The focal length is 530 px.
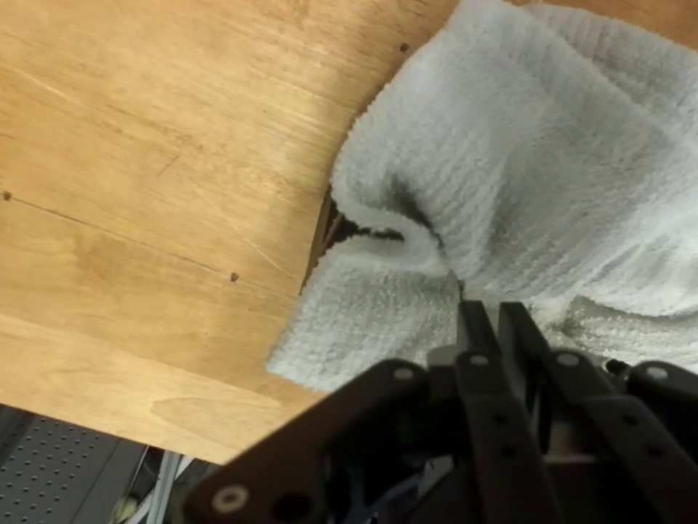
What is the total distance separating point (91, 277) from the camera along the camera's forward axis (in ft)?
1.130

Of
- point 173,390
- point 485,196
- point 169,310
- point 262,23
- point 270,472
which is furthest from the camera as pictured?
point 173,390

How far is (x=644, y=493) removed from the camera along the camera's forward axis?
7.1 cm

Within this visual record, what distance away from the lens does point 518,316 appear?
14.3 centimetres

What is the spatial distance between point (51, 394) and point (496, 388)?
0.364 m

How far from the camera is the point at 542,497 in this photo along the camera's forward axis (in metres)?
0.072

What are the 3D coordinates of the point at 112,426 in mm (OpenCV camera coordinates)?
(-164, 115, 389)

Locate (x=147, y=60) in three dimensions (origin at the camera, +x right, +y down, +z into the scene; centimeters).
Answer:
(-10.6, -10.7, 29.3)

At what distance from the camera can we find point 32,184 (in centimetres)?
32.2

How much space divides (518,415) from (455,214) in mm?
92

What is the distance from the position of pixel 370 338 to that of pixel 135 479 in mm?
1299

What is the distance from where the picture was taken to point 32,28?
29.0cm

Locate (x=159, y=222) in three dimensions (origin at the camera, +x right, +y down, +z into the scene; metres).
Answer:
(-0.112, -0.024, 0.329)

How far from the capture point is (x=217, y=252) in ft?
1.102

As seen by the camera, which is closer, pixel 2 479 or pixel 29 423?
pixel 2 479

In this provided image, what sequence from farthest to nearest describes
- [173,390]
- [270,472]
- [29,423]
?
[29,423]
[173,390]
[270,472]

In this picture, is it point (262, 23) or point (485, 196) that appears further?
point (262, 23)

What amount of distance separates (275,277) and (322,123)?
10.1 centimetres

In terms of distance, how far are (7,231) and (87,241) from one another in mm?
45

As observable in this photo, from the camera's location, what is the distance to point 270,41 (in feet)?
0.942

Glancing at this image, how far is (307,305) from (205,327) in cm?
19.2

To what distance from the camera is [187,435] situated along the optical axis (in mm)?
392

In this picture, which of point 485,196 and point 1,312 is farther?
point 1,312
